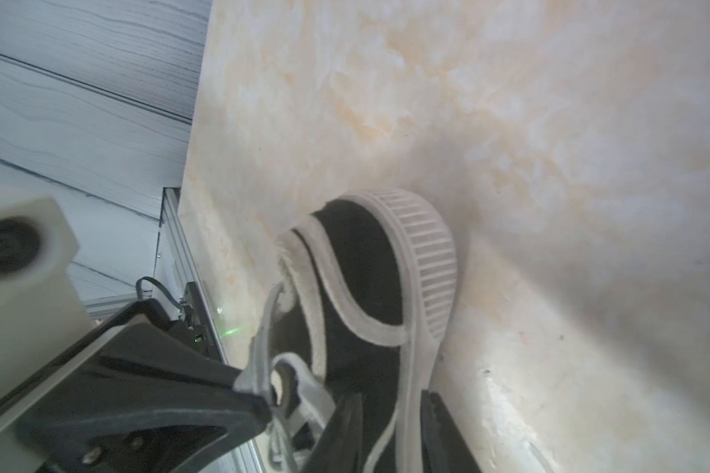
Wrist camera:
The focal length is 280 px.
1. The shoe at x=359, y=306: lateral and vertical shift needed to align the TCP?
Left: 1.3 cm; up: 1.9 cm.
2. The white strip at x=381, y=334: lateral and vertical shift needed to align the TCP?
Left: 0.5 cm; up: 0.8 cm.
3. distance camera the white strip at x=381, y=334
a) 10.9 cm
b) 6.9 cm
a) 10.9 cm
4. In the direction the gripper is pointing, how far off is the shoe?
2.0 cm.
